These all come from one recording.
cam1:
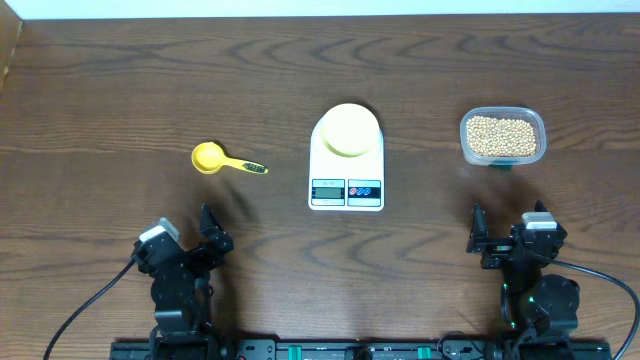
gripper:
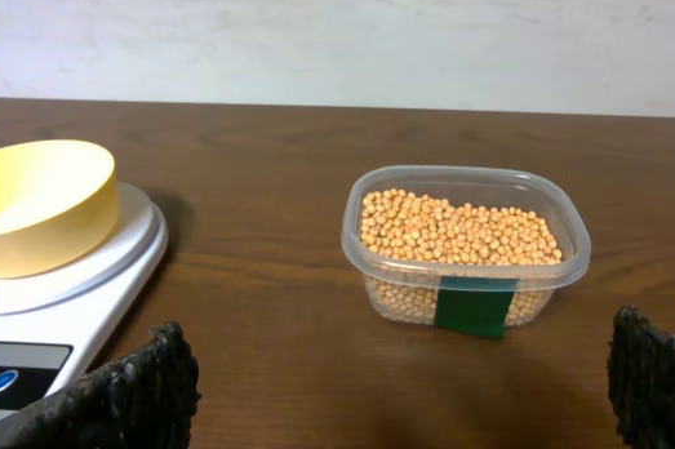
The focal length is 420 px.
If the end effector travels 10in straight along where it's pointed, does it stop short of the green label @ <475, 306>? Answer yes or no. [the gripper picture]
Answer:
no
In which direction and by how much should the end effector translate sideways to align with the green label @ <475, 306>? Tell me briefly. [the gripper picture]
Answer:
My estimate is 2.1in right.
